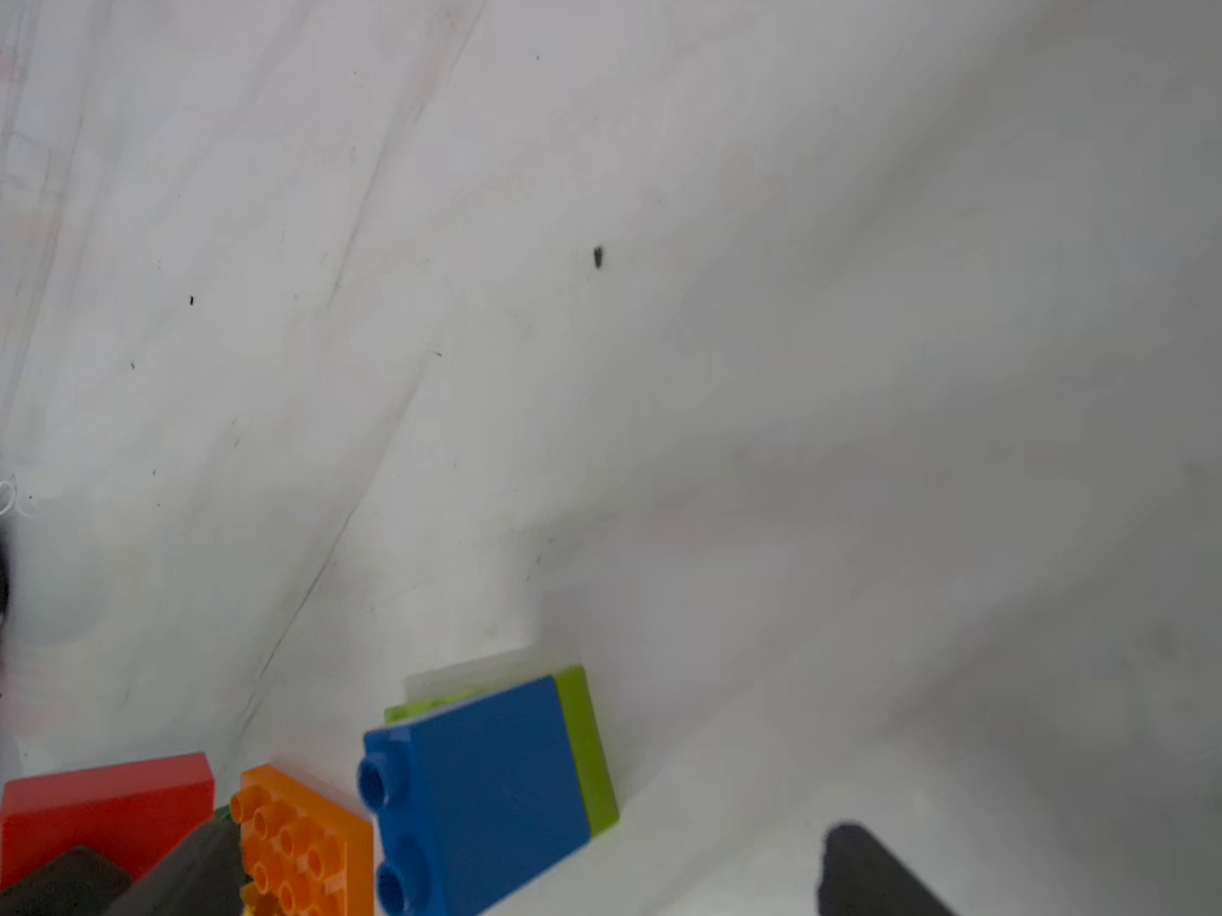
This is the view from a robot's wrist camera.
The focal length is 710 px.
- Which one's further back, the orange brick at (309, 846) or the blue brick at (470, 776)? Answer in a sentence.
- Comparing the orange brick at (309, 846) with the blue brick at (470, 776), the object at greater depth is the orange brick.
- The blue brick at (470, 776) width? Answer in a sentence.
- The estimated width of the blue brick at (470, 776) is 3.8 centimeters.
